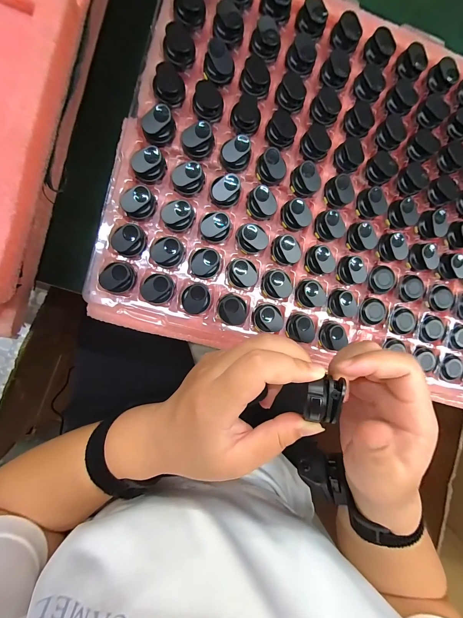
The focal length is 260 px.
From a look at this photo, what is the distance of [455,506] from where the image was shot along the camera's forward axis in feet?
2.447

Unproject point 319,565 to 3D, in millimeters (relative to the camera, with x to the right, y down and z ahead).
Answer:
(70, 203, 203)

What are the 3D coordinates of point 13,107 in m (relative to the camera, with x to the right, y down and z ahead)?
(-0.142, -0.131, 0.166)

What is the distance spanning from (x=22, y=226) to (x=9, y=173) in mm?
33

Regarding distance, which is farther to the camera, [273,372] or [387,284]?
[387,284]

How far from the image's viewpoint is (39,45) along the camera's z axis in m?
0.163

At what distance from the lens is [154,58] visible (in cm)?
23.4

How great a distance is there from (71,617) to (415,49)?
0.511m

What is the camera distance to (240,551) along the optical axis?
19.3cm

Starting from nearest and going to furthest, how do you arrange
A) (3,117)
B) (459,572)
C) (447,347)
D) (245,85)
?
(3,117) → (245,85) → (447,347) → (459,572)

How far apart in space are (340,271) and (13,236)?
0.282m

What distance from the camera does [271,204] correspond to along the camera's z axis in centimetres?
24.9

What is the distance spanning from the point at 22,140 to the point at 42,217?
0.095 m

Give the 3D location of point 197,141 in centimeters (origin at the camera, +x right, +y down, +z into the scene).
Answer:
(-3.1, -15.6, 23.8)

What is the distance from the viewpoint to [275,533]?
217 mm

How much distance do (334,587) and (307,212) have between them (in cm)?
30.8

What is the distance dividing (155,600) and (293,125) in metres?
0.382

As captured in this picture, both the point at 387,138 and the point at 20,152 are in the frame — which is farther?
the point at 387,138

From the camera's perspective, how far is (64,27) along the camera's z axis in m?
0.170

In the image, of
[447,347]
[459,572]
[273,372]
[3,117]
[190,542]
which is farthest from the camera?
[459,572]

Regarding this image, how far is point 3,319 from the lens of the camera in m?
0.240

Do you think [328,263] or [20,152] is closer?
[20,152]

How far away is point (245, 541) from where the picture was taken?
202mm
